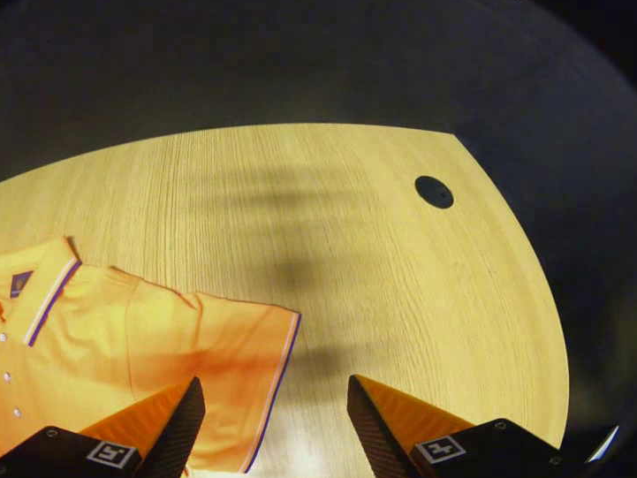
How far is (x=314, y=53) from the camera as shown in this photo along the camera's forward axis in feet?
0.79

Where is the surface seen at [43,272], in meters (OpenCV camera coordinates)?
(-0.257, 0.029, 0.171)

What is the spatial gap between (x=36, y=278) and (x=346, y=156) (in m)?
0.37

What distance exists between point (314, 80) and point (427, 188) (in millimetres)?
194

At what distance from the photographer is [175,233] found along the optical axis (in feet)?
0.76

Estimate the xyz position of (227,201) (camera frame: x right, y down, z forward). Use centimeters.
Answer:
(-8.6, -4.3, 25.9)

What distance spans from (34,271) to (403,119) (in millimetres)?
505

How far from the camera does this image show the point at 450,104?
33.6 cm

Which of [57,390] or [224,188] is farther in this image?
[224,188]

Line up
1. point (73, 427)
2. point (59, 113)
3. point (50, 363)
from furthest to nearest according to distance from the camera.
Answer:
point (59, 113) → point (50, 363) → point (73, 427)

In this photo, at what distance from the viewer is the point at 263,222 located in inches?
9.94

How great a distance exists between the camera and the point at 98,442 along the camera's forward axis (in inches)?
1.80

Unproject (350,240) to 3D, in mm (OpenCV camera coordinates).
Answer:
(29, 2, 258)

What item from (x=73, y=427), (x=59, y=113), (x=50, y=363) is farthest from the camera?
(x=59, y=113)

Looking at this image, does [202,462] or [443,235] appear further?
[443,235]

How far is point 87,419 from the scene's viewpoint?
119mm

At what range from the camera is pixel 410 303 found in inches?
9.23

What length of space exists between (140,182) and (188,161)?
6.1 centimetres

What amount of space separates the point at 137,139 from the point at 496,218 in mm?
485

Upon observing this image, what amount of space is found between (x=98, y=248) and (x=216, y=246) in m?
0.12

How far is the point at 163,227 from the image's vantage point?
232 millimetres

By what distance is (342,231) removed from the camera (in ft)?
0.86

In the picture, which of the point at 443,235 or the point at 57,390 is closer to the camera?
the point at 57,390
